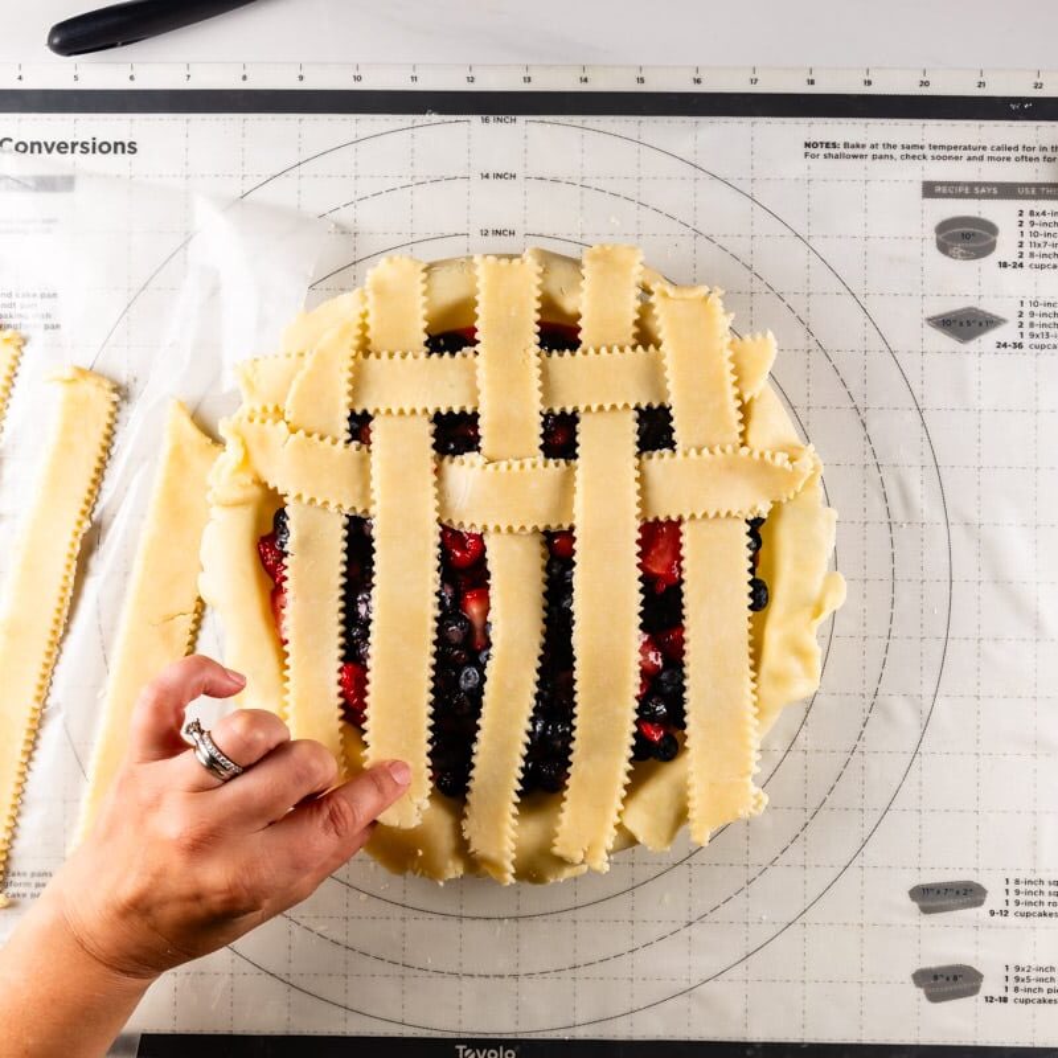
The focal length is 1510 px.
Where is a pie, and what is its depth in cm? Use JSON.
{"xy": [524, 553], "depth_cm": 63.8}
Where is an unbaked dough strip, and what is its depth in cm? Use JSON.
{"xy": [505, 560], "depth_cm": 63.7}
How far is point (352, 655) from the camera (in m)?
0.652
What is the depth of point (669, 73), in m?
0.743
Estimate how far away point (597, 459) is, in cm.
63.9
